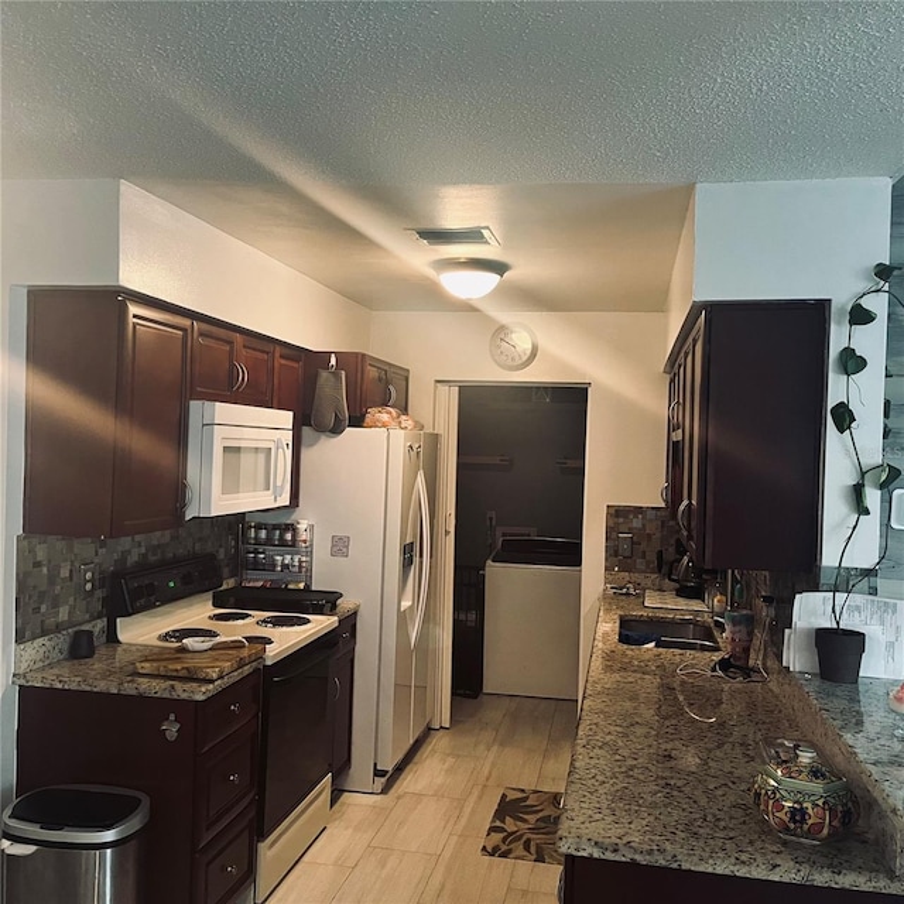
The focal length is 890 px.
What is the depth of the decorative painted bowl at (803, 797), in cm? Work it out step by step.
Edges: (752, 798), (856, 799)
Real size ~ 21.4 cm
Size in the image = sqrt((856 - 752)**2 + (799 - 798)**2) = 104 px
Depth = focal length * real size / size in the image = 890 * 21.4 / 104 = 183.1 cm
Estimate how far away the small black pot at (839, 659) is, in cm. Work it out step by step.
Edges: (839, 627), (839, 683)
Real size ~ 15.5 cm
Size in the image = 683 - 627 = 56 px
Depth = focal length * real size / size in the image = 890 * 15.5 / 56 = 246.3 cm
